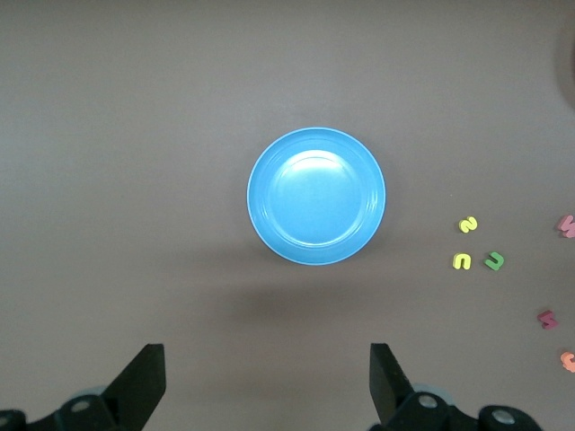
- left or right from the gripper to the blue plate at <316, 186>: right
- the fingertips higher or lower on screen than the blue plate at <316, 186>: lower
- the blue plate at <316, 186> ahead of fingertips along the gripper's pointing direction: 35.5 centimeters
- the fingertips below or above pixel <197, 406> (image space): above
